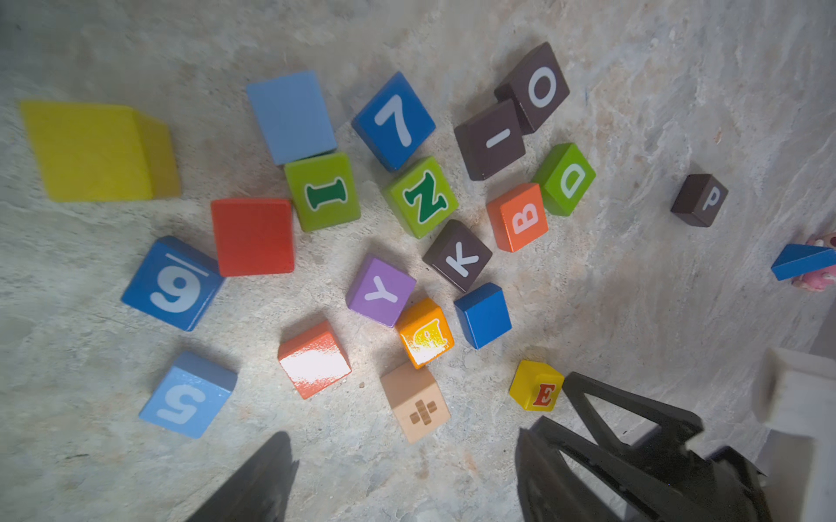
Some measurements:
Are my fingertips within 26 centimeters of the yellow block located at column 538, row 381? yes
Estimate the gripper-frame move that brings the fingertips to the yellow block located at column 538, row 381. 9.7 centimeters to the right, 7.4 centimeters down and 9.5 centimeters forward
